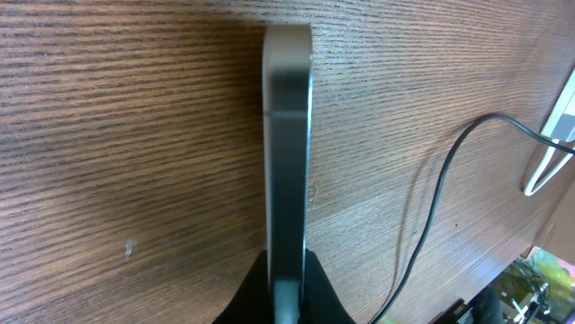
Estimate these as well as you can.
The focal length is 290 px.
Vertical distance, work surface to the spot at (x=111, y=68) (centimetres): 0.0
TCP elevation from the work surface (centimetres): 4.1
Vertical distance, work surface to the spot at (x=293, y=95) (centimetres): 5.7
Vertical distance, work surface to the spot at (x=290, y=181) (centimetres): 5.9
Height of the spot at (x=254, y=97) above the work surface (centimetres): 0.0
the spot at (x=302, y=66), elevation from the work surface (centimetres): 5.6
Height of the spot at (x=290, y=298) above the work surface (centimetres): 6.1
